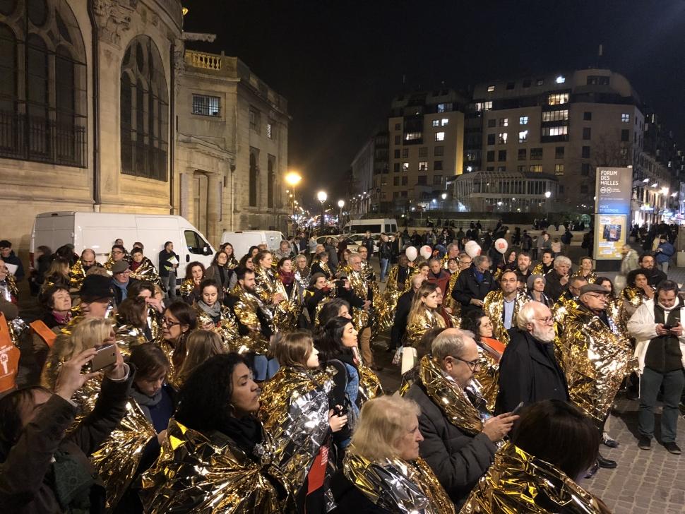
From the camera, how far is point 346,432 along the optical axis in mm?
3533

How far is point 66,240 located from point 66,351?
1073 centimetres

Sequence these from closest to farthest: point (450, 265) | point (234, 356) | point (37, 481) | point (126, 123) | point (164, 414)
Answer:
point (37, 481) → point (234, 356) → point (164, 414) → point (450, 265) → point (126, 123)

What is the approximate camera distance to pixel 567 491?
73.4 inches

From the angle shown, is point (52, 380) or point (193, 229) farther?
point (193, 229)

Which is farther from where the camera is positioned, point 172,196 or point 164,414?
point 172,196

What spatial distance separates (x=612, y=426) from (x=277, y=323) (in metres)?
4.70

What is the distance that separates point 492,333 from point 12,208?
49.6 feet

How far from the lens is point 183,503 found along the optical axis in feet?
6.81

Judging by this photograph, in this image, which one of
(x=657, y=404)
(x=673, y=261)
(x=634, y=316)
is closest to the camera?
(x=634, y=316)

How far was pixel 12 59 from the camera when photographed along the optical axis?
50.5ft

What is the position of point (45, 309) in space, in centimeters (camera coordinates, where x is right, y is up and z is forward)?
(-312, -55, 517)

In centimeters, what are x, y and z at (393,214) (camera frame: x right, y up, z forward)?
(678, 557, 6512)

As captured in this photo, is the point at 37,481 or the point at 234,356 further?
the point at 234,356

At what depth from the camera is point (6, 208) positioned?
14.9 m

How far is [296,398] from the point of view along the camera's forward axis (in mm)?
2949

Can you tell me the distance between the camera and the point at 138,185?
68.4 feet

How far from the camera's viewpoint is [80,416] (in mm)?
2891

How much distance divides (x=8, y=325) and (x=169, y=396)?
2.48 m

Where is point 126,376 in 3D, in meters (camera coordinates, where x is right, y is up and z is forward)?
(-1.13, -0.63, 2.58)

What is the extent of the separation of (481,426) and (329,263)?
1017 cm

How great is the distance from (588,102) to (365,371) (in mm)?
87113

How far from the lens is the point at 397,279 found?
10148mm
